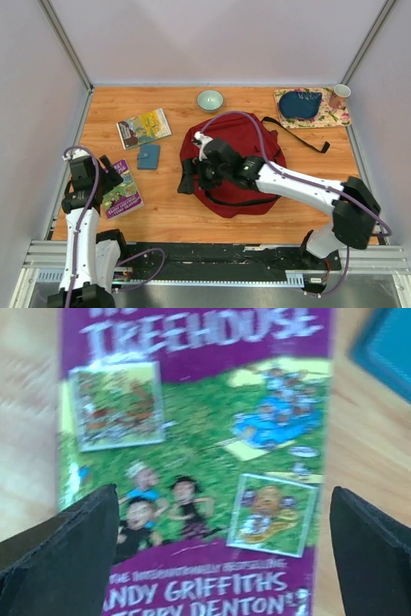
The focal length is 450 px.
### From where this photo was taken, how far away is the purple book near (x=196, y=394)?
Around 213 mm.

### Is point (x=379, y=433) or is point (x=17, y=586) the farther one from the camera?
Point (x=379, y=433).

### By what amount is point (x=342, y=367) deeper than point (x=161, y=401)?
Around 42 mm.

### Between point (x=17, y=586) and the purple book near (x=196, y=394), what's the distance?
Around 148 mm.

